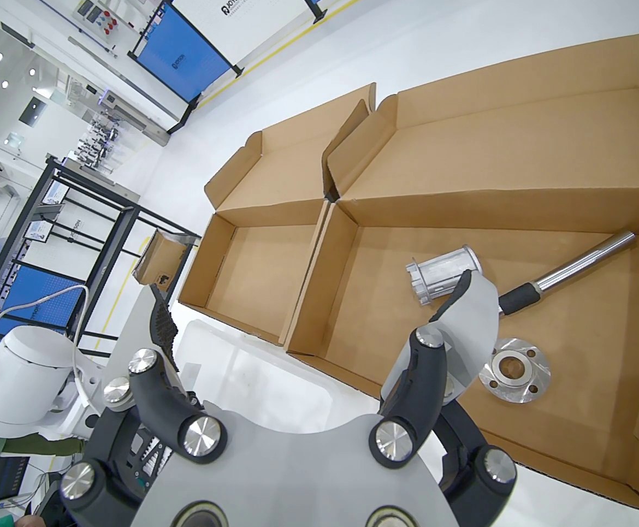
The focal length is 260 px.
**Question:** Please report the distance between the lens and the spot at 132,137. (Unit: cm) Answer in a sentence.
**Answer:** The distance between the lens and the spot at 132,137 is 401.2 centimeters.

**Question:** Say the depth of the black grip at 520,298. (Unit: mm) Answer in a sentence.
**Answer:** In this image, the depth of the black grip at 520,298 is roughly 242 millimeters.

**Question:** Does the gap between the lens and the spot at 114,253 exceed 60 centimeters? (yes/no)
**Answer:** yes

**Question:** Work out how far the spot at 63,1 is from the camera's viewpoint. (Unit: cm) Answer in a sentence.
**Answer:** The camera is separated from the spot at 63,1 by 227.7 centimeters.

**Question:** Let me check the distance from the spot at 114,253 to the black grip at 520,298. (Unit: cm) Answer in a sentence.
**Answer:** The vector from the spot at 114,253 to the black grip at 520,298 has a length of 155.2 centimeters.

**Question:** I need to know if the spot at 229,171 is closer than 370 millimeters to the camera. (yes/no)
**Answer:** no

